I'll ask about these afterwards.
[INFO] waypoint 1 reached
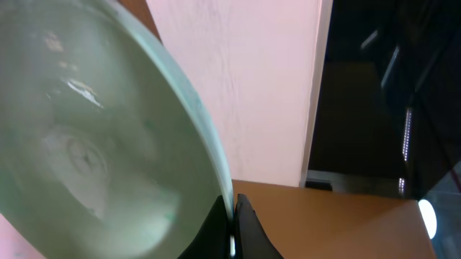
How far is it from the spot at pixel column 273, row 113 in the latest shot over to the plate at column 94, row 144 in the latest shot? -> Straight line: 57 cm.
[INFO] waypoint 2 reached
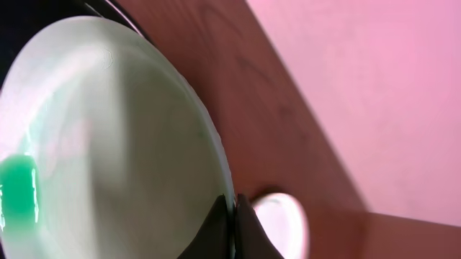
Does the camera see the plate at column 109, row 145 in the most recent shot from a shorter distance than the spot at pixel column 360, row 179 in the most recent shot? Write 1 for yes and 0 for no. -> 1
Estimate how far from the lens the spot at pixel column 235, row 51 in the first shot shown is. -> That's 53 cm.
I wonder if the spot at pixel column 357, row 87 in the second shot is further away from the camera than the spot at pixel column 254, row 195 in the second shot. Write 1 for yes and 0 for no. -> 1
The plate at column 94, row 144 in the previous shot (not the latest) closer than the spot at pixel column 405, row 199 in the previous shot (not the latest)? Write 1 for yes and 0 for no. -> 1
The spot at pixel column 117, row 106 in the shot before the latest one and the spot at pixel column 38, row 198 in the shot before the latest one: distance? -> ~9 cm
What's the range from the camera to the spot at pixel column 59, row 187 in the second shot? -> 15 cm or so.
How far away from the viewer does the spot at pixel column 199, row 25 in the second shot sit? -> Depth: 35 cm.
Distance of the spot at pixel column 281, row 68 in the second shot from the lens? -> Roughly 47 cm from the viewpoint.
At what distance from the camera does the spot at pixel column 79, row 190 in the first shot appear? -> Its depth is about 14 cm.
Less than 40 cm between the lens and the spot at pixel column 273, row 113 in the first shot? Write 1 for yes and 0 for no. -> 0
